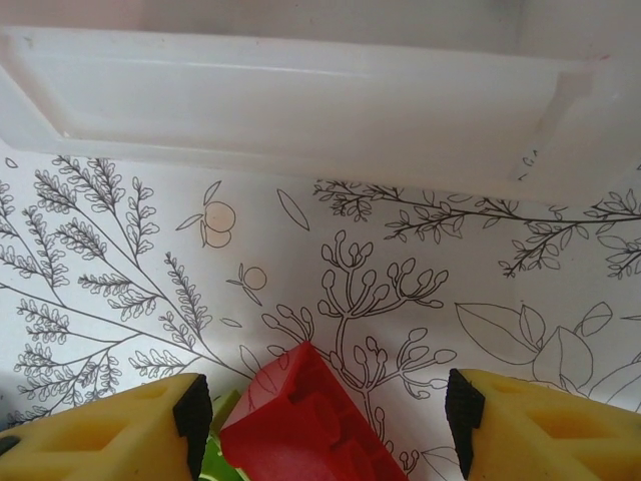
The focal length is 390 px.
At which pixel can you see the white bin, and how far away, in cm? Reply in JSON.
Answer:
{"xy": [301, 100], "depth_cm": 6.6}

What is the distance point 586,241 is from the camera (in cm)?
10.0

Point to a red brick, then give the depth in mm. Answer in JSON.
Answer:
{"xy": [301, 426], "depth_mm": 85}

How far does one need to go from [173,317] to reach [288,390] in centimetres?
4.9

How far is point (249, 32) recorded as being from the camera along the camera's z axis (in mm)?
104

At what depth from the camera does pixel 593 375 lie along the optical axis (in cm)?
10.5

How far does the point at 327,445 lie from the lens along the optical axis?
8.7cm

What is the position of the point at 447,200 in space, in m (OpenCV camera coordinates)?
(0.033, -0.010, 0.103)

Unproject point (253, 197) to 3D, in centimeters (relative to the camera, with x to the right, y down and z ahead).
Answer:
(-2.0, -1.2, 11.0)

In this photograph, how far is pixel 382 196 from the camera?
4.16 inches

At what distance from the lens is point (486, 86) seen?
2.26 inches

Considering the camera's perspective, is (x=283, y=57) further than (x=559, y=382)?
No

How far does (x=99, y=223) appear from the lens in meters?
0.12

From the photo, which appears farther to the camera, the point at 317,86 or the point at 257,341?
the point at 257,341

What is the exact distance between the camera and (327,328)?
11.3cm

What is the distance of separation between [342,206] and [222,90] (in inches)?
1.93

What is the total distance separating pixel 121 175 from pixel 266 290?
5.5 centimetres

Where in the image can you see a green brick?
(218,456)

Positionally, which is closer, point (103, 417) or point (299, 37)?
point (103, 417)

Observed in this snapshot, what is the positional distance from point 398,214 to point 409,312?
2.7 cm
